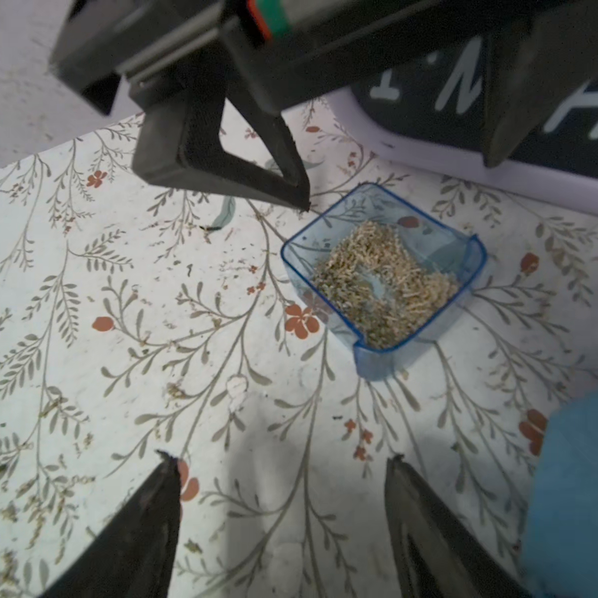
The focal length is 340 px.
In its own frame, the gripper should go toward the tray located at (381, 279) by 4.2 cm to the right and 2.8 cm up.
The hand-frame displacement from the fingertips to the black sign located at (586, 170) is 11.2 cm to the right, 7.1 cm up and 6.9 cm forward.
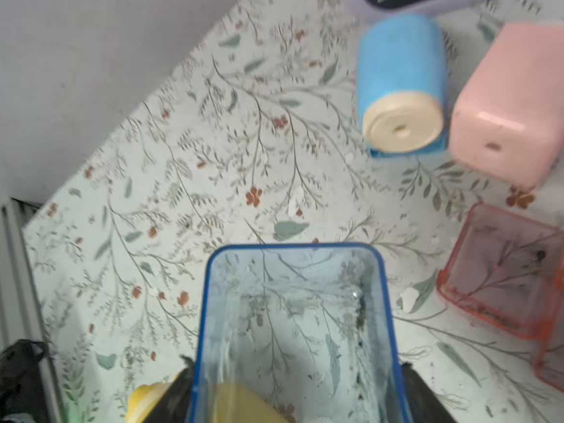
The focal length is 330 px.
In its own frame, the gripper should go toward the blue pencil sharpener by 5.8 cm to the right and 6.1 cm up.
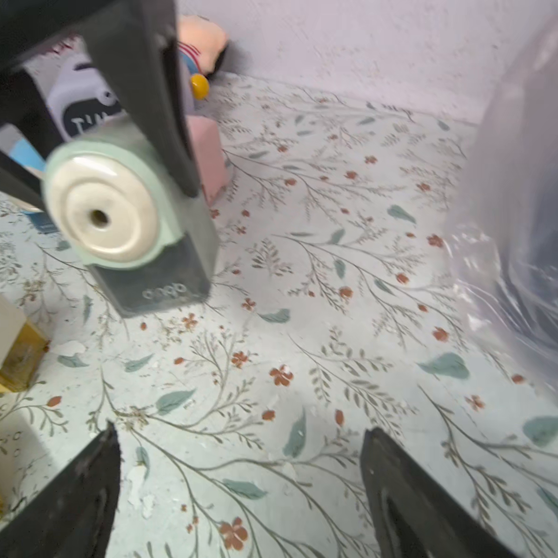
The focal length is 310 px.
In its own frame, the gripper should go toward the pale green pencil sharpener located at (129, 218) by 4.9 cm to the left and 4.8 cm up.
